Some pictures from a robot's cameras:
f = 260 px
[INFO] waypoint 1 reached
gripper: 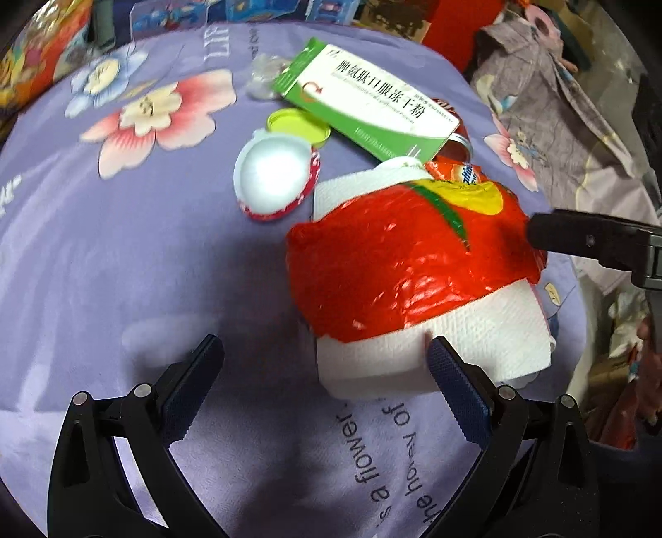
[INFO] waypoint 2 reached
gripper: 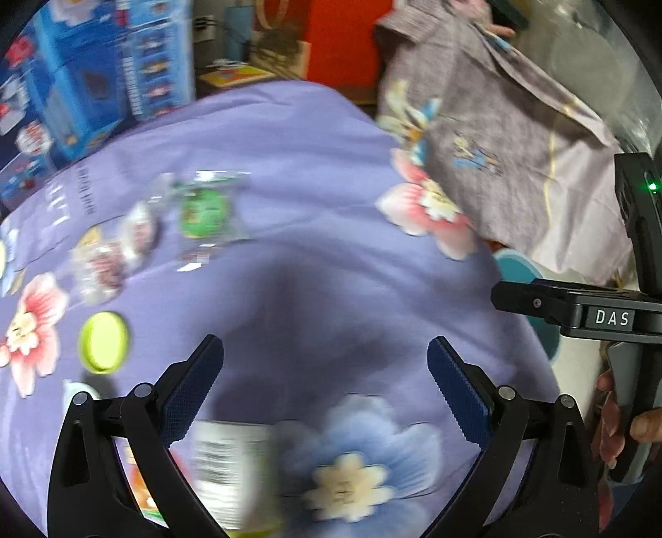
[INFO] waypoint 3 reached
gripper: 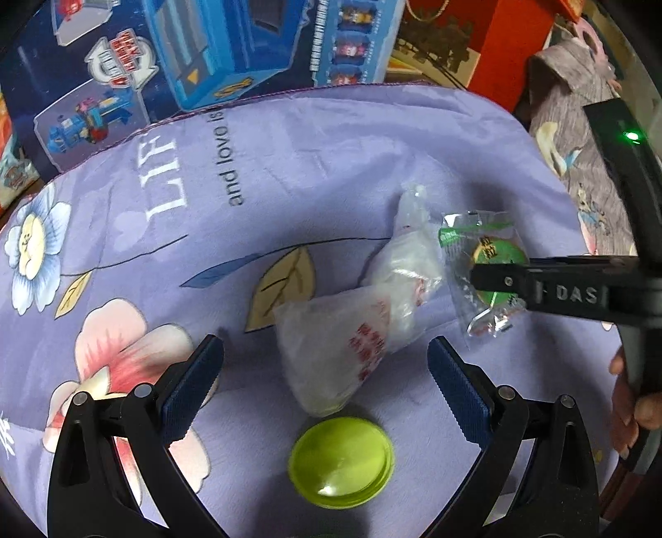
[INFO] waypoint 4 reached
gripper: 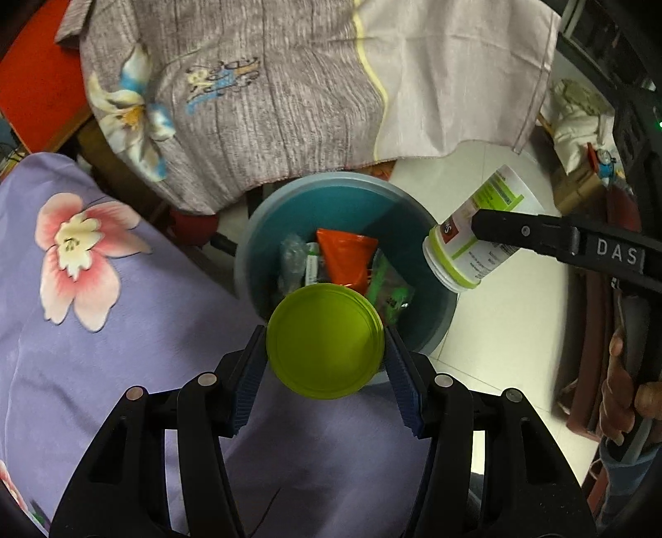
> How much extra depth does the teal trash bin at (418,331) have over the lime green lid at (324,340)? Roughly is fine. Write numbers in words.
fifteen centimetres
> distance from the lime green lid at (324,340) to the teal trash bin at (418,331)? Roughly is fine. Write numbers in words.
eighteen centimetres
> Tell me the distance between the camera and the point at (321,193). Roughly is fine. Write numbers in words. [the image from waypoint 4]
thirty centimetres
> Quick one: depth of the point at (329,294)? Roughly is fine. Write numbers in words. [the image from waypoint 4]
twelve centimetres
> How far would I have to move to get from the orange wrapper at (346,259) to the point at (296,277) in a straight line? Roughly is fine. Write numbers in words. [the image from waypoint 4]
seven centimetres
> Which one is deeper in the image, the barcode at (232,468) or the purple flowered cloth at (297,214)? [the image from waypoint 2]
the purple flowered cloth
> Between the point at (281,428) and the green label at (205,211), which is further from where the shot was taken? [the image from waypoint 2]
the green label at (205,211)
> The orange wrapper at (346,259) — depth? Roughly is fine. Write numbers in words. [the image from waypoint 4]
thirty-two centimetres
